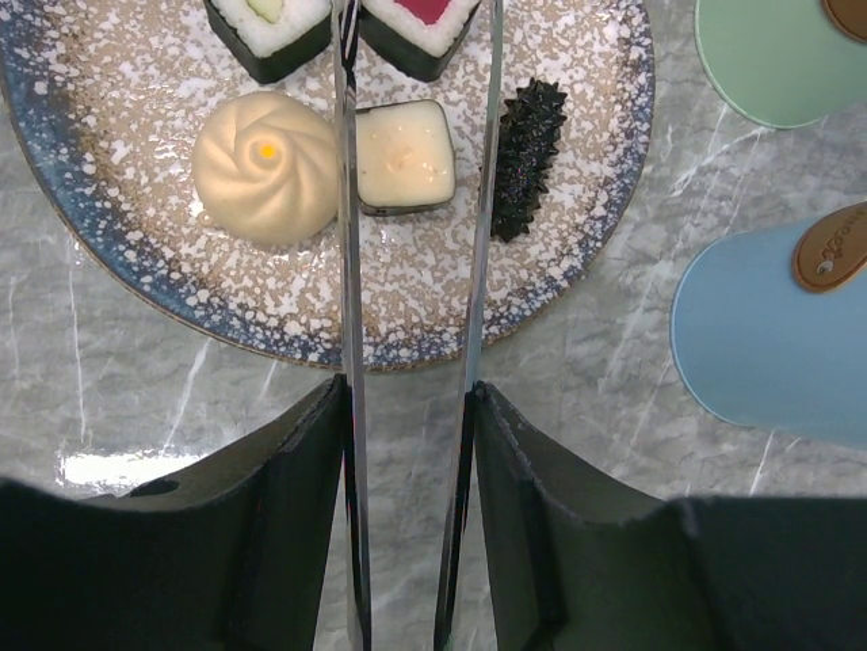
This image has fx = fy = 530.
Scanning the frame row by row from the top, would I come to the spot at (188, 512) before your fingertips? No.
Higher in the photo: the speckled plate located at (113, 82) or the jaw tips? The speckled plate located at (113, 82).
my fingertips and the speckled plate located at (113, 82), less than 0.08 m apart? No.
